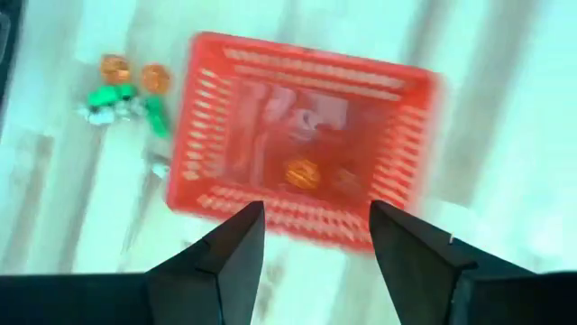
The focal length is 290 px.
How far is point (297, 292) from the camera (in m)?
0.241
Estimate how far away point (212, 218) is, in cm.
19.4
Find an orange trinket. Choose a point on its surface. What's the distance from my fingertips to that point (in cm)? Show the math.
Where the fingertips would meet: pixel (322, 212), depth ~ 10.9 cm
Orange trinket: pixel (302, 173), depth ~ 23.3 cm
Ahead = object depth - fingertip depth = 23.3 - 10.9 = 12.4 cm
Right of the fingertips ~ -0.4 cm
Down from the fingertips ~ -0.9 cm
Distance = sqrt(ahead**2 + right**2 + down**2) = sqrt(12.4**2 + (-0.4)**2 + (-0.9)**2) = 12.4 cm
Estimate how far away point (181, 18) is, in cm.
23.6
